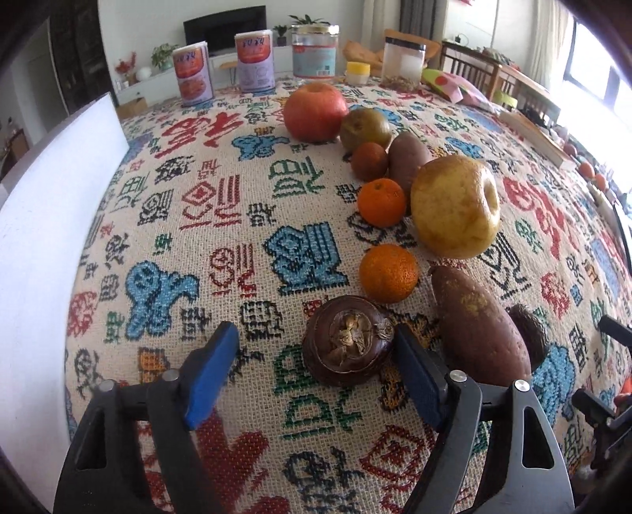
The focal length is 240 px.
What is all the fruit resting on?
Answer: A patterned tablecloth
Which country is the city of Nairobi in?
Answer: Nairobi is in Kenya.
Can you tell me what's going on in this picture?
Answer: A gripper with blue-padded fingers reaches toward a round dark brown fruit on a table covered with a colorful cloth, with other fruit and some containers further back.
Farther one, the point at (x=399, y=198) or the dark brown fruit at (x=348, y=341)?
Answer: the point at (x=399, y=198)
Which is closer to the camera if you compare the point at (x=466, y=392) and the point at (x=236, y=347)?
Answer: the point at (x=466, y=392)
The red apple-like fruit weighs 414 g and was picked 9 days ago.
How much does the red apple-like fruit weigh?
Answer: The red apple-like fruit weighs 414 g.
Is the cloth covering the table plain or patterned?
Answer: Patterned
